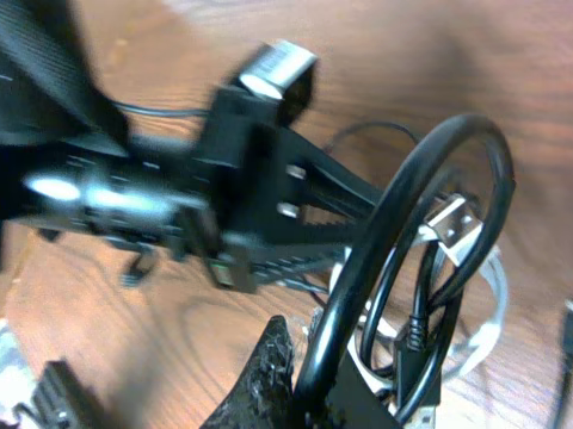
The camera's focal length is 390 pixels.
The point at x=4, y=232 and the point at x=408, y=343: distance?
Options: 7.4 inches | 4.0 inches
7.4 inches
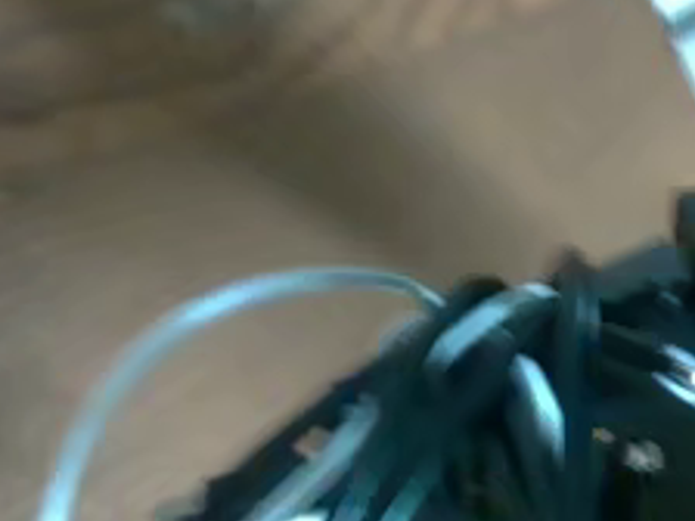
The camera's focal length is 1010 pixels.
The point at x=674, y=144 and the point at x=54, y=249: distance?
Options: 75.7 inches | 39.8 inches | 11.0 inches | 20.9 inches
20.9 inches
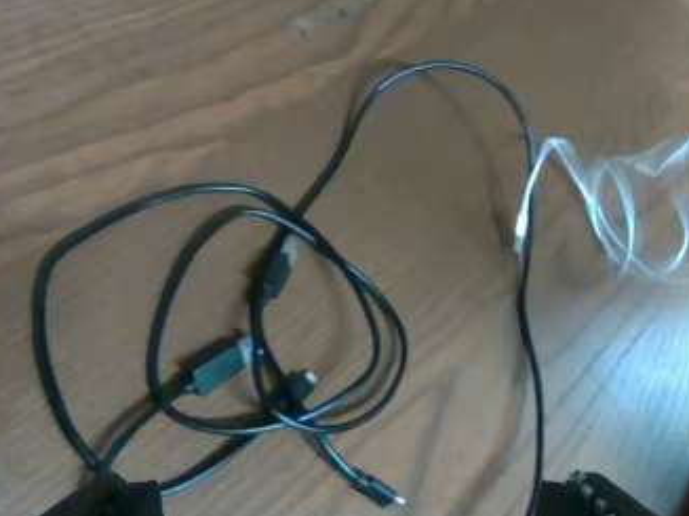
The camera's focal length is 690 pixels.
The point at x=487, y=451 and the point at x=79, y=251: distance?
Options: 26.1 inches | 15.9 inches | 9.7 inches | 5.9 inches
9.7 inches
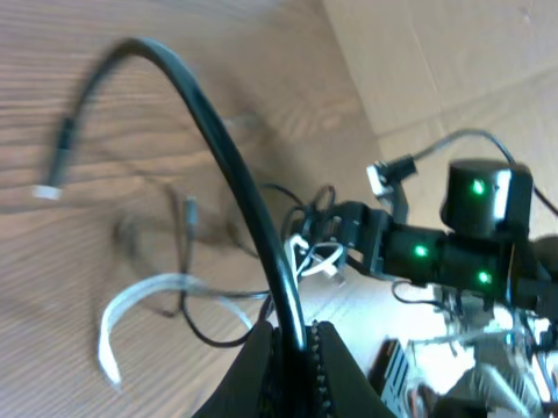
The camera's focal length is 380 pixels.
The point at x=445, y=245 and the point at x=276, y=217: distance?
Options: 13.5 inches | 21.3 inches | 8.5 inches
8.5 inches
